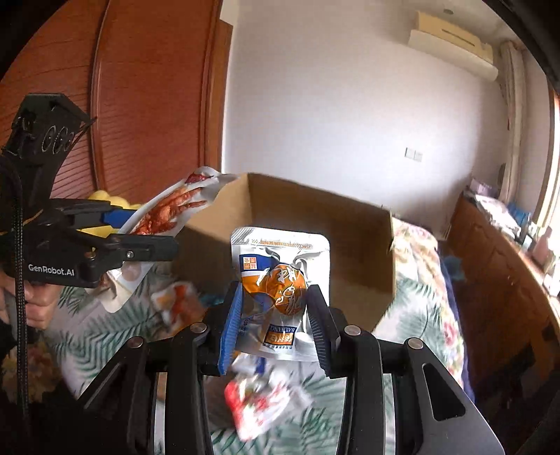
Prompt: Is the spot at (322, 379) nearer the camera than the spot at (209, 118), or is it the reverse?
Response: spot at (322, 379)

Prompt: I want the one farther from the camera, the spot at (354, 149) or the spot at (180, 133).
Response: spot at (354, 149)

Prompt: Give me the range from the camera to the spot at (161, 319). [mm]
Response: 256

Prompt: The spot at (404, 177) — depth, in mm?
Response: 1664

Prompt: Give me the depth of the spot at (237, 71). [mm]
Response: 1750

